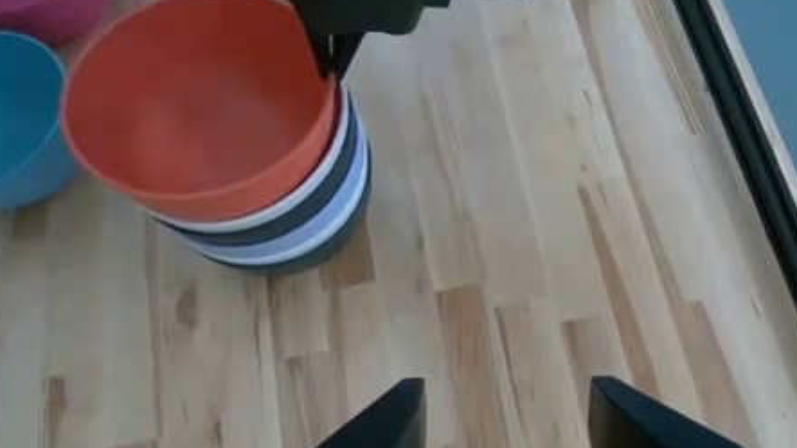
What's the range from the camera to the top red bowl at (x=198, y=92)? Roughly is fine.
38 centimetres
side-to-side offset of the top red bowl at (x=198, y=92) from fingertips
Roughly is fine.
18 centimetres left
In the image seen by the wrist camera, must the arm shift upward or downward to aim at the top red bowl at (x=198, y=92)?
up
